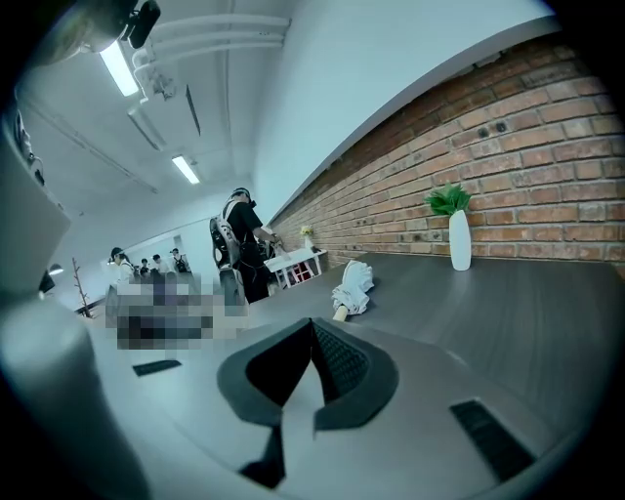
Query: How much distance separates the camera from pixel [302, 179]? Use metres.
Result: It's 1.27 m away.
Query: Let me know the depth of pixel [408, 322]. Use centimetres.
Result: The camera is 30 cm from pixel [408, 322].
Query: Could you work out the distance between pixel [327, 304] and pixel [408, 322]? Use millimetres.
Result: Looks like 284 mm.
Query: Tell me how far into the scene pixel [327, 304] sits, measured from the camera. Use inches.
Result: Pixel [327, 304] sits about 20 in away.
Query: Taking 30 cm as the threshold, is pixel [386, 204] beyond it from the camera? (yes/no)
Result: Yes.
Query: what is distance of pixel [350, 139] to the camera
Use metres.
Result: It's roughly 0.68 m from the lens.
